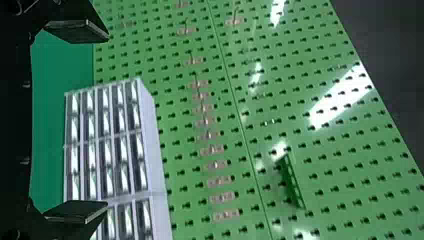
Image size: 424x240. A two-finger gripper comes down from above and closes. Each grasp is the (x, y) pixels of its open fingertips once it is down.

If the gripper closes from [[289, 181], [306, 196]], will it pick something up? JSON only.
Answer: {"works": false, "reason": "finger_hits_object"}

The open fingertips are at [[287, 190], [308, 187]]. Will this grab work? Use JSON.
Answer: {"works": true}

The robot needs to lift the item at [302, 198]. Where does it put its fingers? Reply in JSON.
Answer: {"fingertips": [[286, 193], [309, 183]]}

